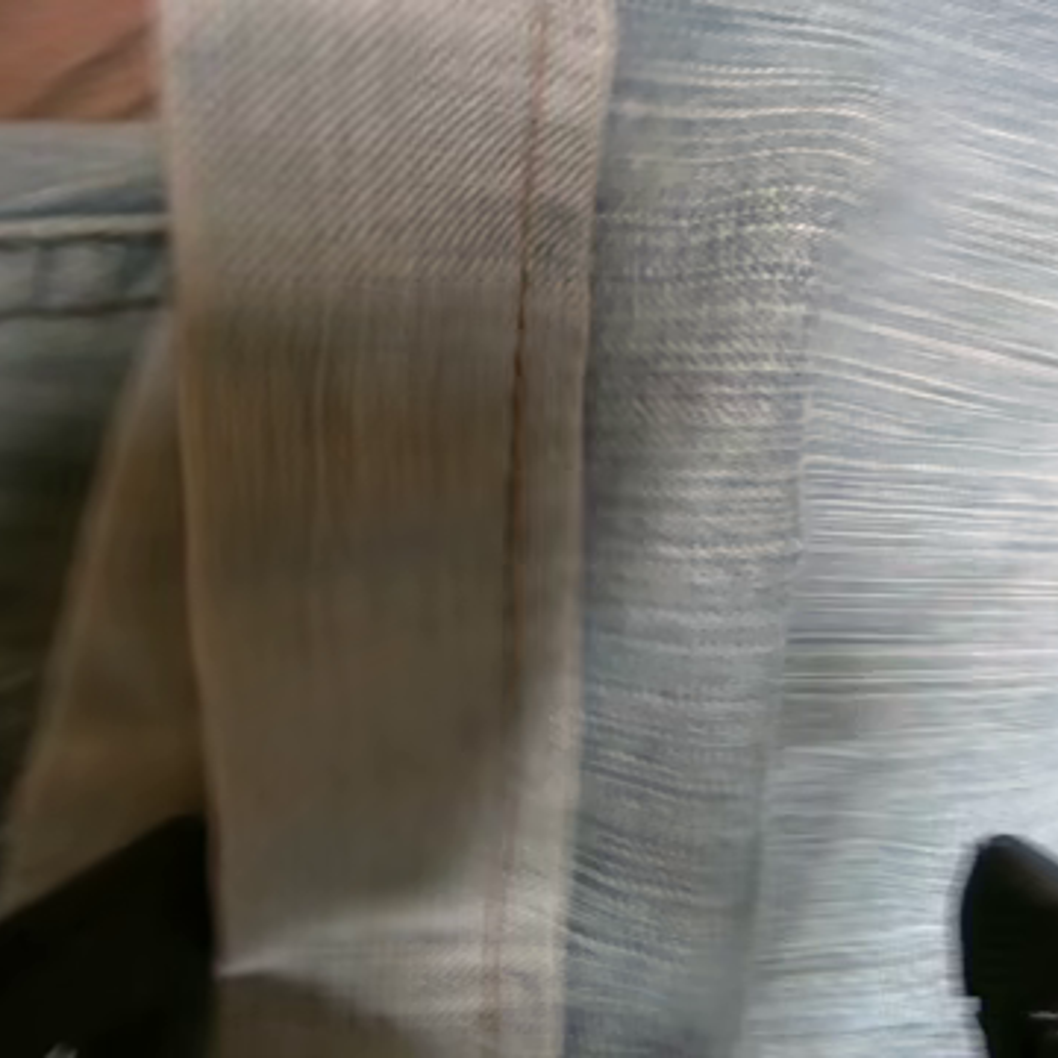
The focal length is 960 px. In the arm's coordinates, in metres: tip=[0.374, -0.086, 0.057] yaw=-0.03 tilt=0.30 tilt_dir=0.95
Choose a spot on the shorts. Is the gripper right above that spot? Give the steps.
Shorts: pixel (980, 474)
Going straight down, the gripper lands at: (567, 795)
Offset right in the picture ≈ 0.049 m
Offset up in the picture ≈ 0.036 m
Picture right, in the arm's axes = (cos(yaw), sin(yaw)) = (cos(-0.03), sin(-0.03)) = (1.000, -0.030)
Picture up, in the arm's axes = (-sin(yaw), cos(yaw)) = (0.030, 1.000)
Move = offset right · picture right + offset up · picture up = 0.049 · (1.000, -0.030) + 0.036 · (0.030, 1.000) = (0.050, 0.035) m
Goal = tip + move = (0.374, -0.086) + (0.050, 0.035) = (0.424, -0.051) m
Length of the move = √(0.050² + 0.035²) = 0.061 m
Lined up (within 0.02 m)? 0.061 ≥ 0.02, so no
